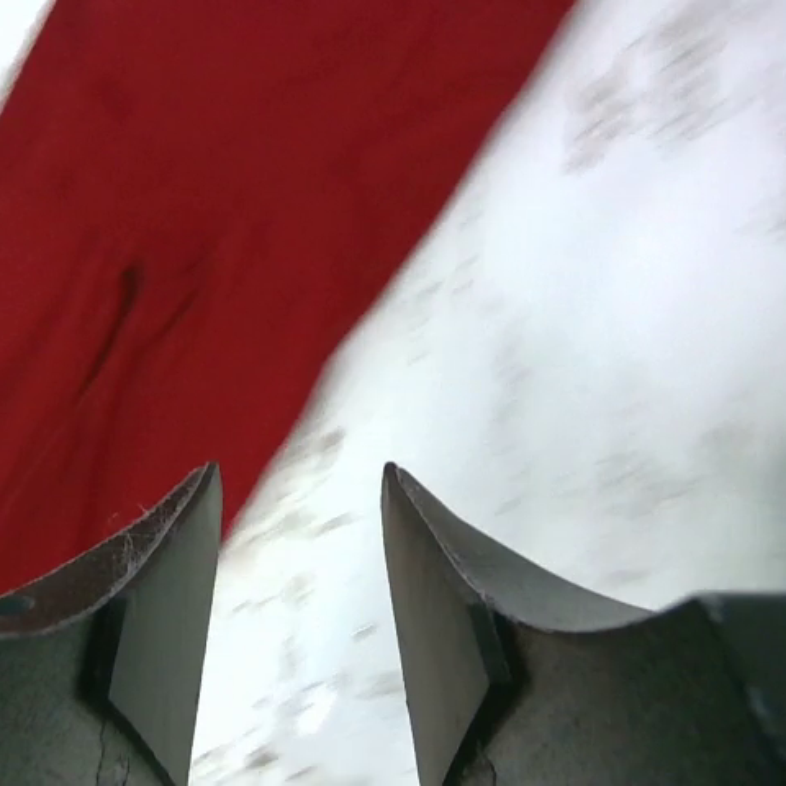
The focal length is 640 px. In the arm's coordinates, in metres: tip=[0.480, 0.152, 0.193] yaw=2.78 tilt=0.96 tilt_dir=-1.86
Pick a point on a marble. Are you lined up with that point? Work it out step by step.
Marble: at (593, 359)
Where the gripper would land if lowered vertically: (339, 469)
Gap right in the image ≈ 0.125 m
Gap up in the image ≈ 0.052 m
Image right, in the arm's axes = (cos(yaw), sin(yaw)) = (cos(2.78), sin(2.78)) = (-0.935, 0.354)
Image up, in the arm's axes = (-sin(yaw), cos(yaw)) = (-0.354, -0.935)
Move = gap right · image right + gap up · image up = 0.125 · (-0.935, 0.354) + 0.052 · (-0.354, -0.935) = (-0.135, -0.004) m
New position = tip + move = (0.480, 0.152) + (-0.135, -0.004) = (0.345, 0.148) m
Distance to move = √((-0.135)² + (-0.004)²) = 0.135 m
Lined up (within 0.02 m)? 0.135 ≥ 0.02, so no
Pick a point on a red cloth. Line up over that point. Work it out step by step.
Red cloth: at (203, 180)
Where the gripper would land if lowered vertically: (339, 469)
Gap right in the image ≈ -0.068 m
Gap up in the image ≈ 0.149 m
Image right, in the arm's axes = (cos(yaw), sin(yaw)) = (cos(2.78), sin(2.78)) = (-0.935, 0.354)
Image up, in the arm's axes = (-sin(yaw), cos(yaw)) = (-0.354, -0.935)
Move = gap right · image right + gap up · image up = -0.068 · (-0.935, 0.354) + 0.149 · (-0.354, -0.935) = (0.011, -0.163) m
New position = tip + move = (0.480, 0.152) + (0.011, -0.163) = (0.491, -0.011) m
Distance to move = √(0.011² + (-0.163)²) = 0.163 m
Lined up before the move (within 0.02 m)? 0.163 ≥ 0.02, so no
